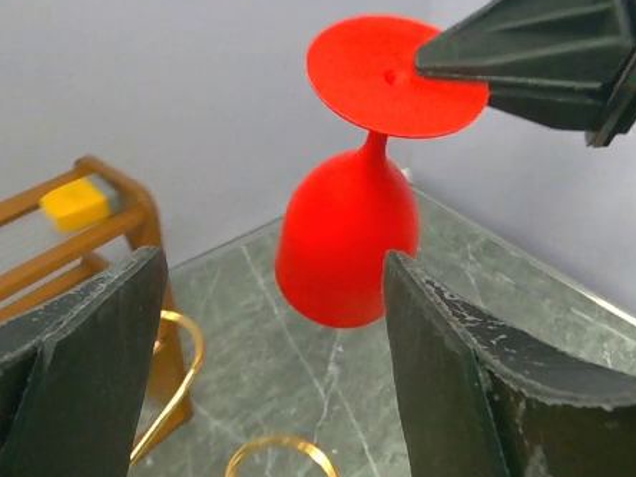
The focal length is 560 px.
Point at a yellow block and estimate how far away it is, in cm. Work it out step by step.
Location: (76, 205)
Edges: (50, 216), (104, 193)
Span in the image = sqrt((104 - 50)**2 + (216 - 193)**2) = 59 px
True span ~ 4.4 cm
Depth = focal length * true span / span in the image = 560 * 4.4 / 59 = 41.8 cm
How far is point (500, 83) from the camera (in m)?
0.232
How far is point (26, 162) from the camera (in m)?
0.651
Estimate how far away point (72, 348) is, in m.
0.092
